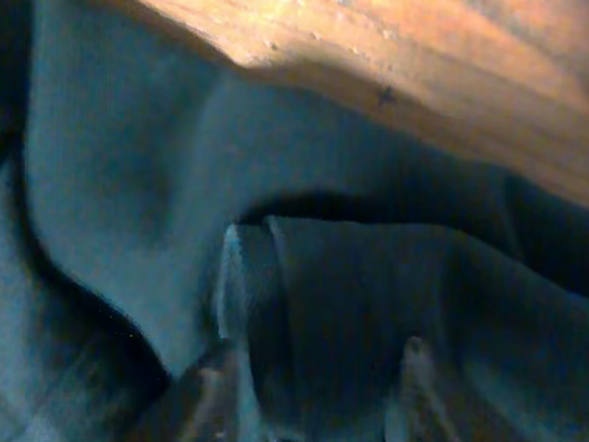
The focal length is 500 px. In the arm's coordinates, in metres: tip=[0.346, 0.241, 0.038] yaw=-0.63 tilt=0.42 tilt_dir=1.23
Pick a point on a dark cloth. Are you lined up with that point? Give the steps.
Dark cloth: at (113, 208)
Spot straight below the gripper: (317, 375)
Offset right in the image ≈ -0.050 m
Offset up in the image ≈ 0.030 m
Image right, in the arm's axes = (cos(yaw), sin(yaw)) = (cos(-0.63), sin(-0.63)) = (0.808, -0.589)
Image up, in the arm's axes = (-sin(yaw), cos(yaw)) = (0.589, 0.808)
Move = offset right × image right + offset up × image up = -0.050 × (0.808, -0.589) + 0.030 × (0.589, 0.808) = (-0.023, 0.054) m
New position = tip + move = (0.346, 0.241) + (-0.023, 0.054) = (0.323, 0.295) m
Distance to move = √((-0.023)² + 0.054²) = 0.059 m
Lined up (within 0.02 m)? 0.059 ≥ 0.02, so no
